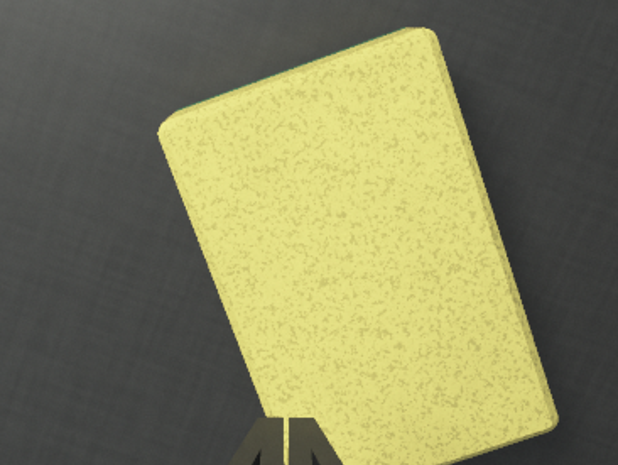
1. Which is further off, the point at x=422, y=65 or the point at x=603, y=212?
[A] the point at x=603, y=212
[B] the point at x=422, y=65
A
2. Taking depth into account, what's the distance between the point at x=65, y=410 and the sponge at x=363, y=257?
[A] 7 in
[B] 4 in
B
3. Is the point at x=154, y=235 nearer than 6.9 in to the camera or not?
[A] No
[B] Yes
A
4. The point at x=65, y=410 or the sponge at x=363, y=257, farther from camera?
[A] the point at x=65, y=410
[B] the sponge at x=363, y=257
A
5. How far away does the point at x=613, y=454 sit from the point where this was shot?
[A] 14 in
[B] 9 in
B
